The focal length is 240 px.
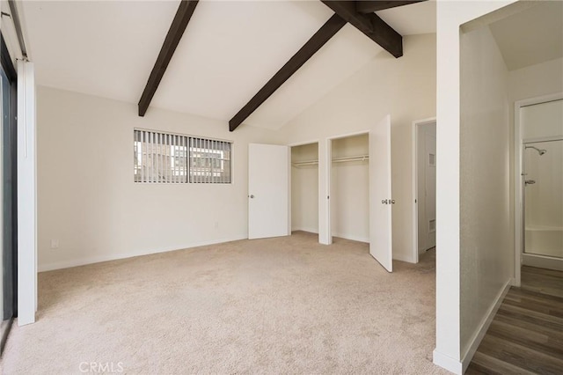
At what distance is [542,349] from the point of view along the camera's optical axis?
158 cm

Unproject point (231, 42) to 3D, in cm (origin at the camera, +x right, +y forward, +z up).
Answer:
(-62, 302, 180)

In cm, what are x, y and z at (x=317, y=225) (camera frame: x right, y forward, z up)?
(82, 559, -88)

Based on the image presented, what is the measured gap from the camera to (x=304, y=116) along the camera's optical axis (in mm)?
4863

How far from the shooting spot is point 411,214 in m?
3.40

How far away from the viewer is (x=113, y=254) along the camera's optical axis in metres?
3.50

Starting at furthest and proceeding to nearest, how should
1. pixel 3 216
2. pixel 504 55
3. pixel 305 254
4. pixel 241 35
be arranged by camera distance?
pixel 305 254, pixel 241 35, pixel 504 55, pixel 3 216

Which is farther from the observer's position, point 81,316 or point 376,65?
point 376,65

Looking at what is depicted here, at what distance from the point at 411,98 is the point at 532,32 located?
135 centimetres

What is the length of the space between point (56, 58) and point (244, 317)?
11.3 feet

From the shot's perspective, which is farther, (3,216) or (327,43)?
(327,43)

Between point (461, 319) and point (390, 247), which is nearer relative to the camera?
point (461, 319)

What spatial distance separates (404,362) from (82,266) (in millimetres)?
3802

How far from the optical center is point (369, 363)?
4.70 ft

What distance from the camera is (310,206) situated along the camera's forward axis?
18.8 ft

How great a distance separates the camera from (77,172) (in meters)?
3.26

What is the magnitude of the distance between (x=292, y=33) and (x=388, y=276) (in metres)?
3.19

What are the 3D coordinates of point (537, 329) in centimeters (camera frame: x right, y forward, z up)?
(189, 179, -105)

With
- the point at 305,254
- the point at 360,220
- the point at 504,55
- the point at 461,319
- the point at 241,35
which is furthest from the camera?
the point at 360,220

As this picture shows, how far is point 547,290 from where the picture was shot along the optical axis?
2473mm

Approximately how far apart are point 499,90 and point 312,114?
2.90 m

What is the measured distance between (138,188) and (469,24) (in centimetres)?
412

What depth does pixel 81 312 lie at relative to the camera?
2035 millimetres
